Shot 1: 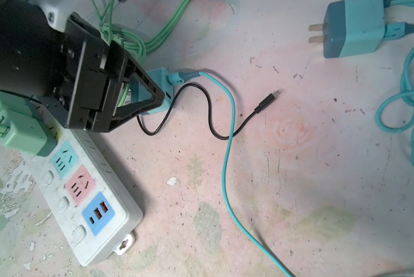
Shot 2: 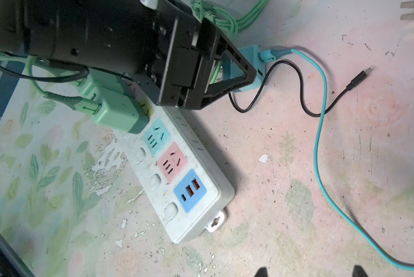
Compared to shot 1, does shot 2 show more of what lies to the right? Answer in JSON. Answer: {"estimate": "no"}
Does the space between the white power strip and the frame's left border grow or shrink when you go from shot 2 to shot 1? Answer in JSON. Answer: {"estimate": "shrink"}
